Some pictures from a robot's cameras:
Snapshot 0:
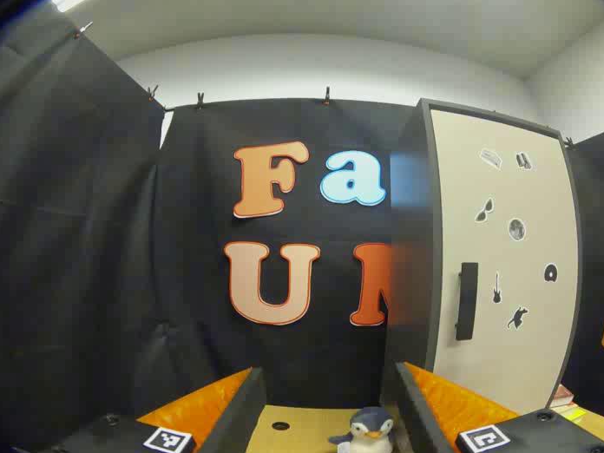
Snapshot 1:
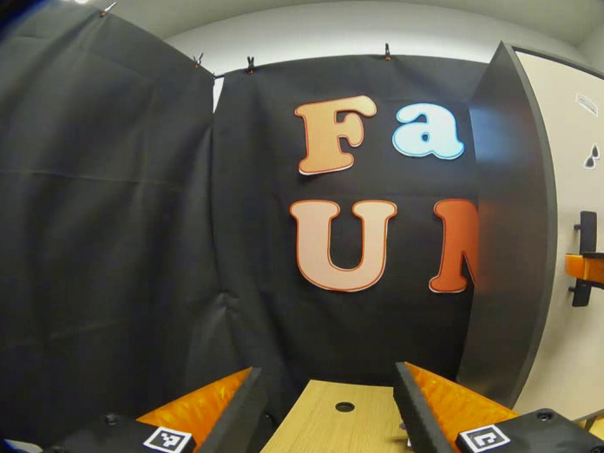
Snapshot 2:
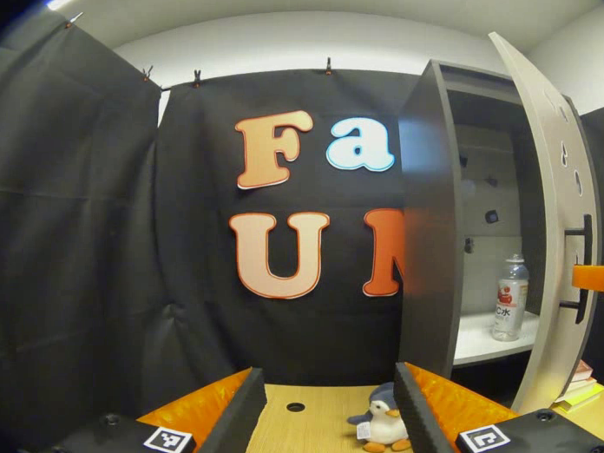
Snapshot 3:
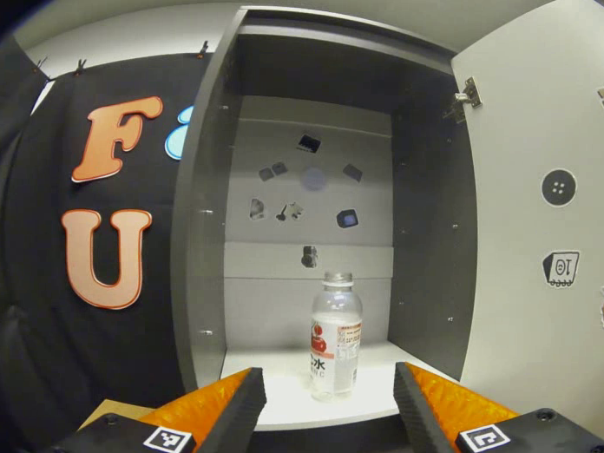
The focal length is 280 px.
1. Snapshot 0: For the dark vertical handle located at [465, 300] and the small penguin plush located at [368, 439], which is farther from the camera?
the small penguin plush
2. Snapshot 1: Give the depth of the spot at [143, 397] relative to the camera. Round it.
0.52 m
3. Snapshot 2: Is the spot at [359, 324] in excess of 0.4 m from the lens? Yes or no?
yes
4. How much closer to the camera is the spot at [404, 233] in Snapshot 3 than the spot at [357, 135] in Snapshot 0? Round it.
0.49 m
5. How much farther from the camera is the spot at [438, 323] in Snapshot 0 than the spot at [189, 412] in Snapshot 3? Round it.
0.32 m
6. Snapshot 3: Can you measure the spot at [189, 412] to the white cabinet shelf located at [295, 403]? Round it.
0.27 m
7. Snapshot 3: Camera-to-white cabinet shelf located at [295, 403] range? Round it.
0.29 m
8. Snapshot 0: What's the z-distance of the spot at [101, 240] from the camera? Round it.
0.68 m
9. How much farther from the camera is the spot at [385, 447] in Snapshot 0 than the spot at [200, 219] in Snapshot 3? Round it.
0.15 m
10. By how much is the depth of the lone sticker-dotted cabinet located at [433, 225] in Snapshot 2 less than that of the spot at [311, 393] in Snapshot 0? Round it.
0.32 m
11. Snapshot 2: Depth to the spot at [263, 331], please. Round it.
0.90 m
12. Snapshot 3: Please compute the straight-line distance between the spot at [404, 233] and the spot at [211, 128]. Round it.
0.43 m
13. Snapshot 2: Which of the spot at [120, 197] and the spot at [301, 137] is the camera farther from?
the spot at [301, 137]
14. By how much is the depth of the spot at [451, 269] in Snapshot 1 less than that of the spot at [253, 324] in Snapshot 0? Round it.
0.19 m
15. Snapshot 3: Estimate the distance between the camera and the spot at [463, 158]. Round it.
0.36 m
